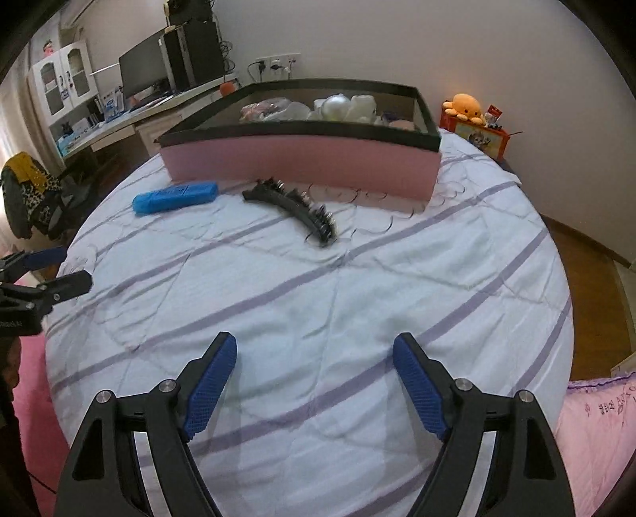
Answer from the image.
Query: Assess if point (395,157) is at a larger distance from the camera than point (252,163).
[1] No [2] Yes
Result: 1
Query: What's the camera depth reading for point (161,307)?
[1] 579 mm [2] 221 mm [3] 137 mm [4] 358 mm
Result: 3
Query: Tell me whether point (260,90) is closer to the camera than point (276,170).
[1] Yes [2] No
Result: 2
